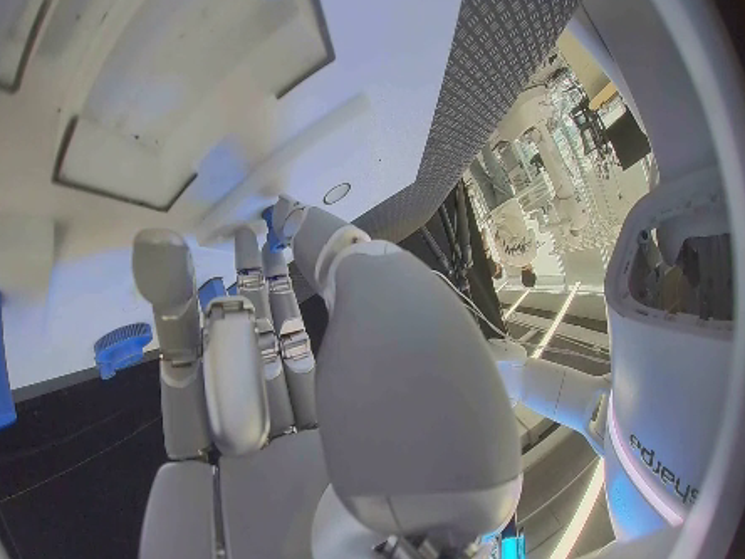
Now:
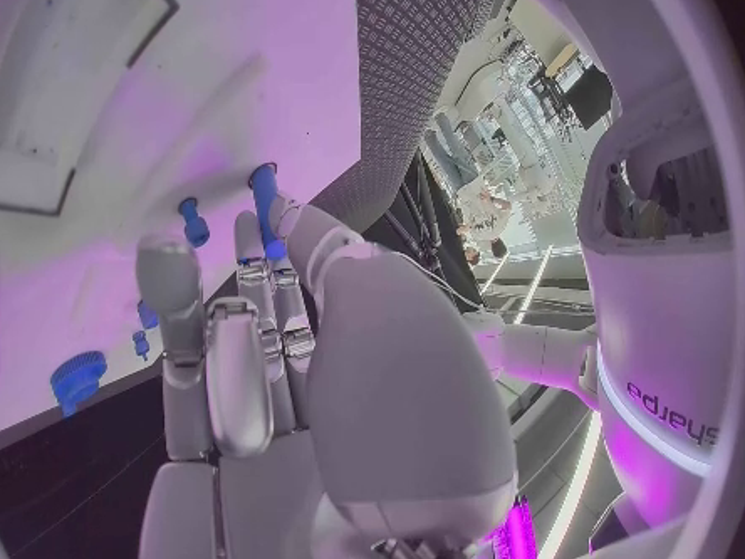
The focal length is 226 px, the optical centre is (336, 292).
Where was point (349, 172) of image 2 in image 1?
[401, 192]
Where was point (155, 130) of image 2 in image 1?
[264, 145]
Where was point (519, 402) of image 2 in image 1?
[528, 436]
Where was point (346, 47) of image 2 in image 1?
[430, 95]
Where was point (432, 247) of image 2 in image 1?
[462, 268]
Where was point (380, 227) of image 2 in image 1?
[414, 241]
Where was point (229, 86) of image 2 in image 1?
[334, 118]
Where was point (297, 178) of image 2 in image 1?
[362, 197]
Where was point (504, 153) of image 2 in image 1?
[540, 180]
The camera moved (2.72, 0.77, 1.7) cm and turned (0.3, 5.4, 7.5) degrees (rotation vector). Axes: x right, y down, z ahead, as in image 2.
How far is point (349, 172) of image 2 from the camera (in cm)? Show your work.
In image 1: (401, 192)
Lens distortion: too large to triangulate
Depth by eye ≈ 24.4 cm
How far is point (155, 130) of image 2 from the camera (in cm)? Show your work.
In image 1: (264, 145)
Lens distortion: too large to triangulate
Depth by eye ≈ 6.2 cm
